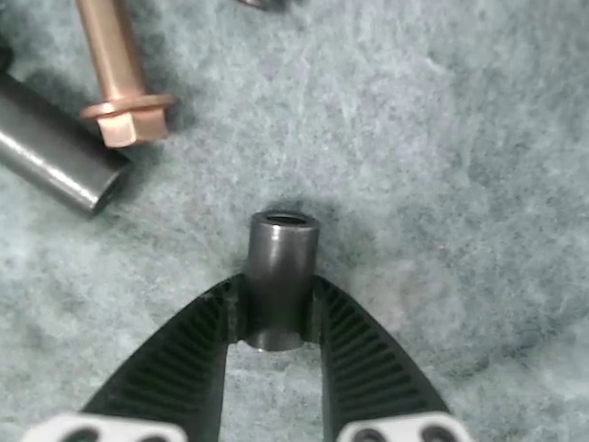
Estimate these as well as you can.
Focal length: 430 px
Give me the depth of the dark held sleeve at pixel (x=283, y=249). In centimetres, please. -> The depth is 10.3 cm.
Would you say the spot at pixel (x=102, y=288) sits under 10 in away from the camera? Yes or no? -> yes
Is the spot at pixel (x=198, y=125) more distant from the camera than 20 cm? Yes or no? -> no
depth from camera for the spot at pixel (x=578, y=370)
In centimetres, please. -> It's about 11.9 cm away.
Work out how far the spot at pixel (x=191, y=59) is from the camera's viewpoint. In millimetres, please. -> 106 mm.
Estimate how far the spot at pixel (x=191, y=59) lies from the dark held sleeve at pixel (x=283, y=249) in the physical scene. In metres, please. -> Close to 0.051 m.
